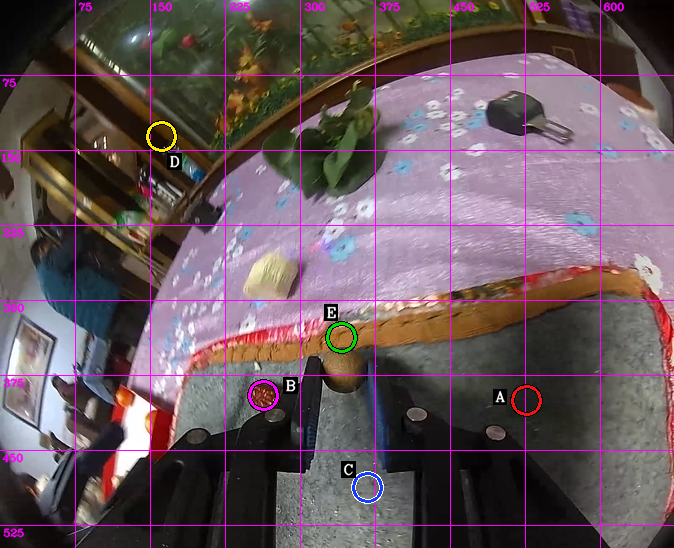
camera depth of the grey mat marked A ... 8.7 centimetres
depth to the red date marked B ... 15.2 centimetres
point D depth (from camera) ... 109.4 centimetres
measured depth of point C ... 10.7 centimetres
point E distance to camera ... 15.3 centimetres
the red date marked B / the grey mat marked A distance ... 14.6 centimetres
